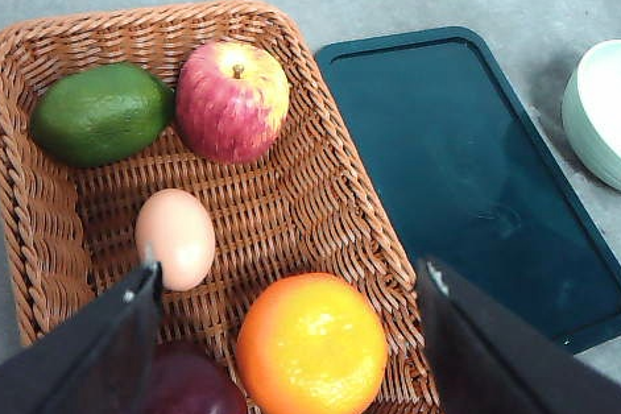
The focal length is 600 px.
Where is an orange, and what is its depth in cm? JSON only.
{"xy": [311, 339], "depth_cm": 29.6}
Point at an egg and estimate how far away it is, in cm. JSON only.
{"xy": [174, 226], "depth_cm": 33.1}
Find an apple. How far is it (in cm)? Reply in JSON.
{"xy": [232, 94], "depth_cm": 34.8}
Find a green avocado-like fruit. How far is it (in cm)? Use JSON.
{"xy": [107, 111], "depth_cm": 34.5}
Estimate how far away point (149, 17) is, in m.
0.38
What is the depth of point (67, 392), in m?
0.08
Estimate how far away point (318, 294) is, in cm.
31.0
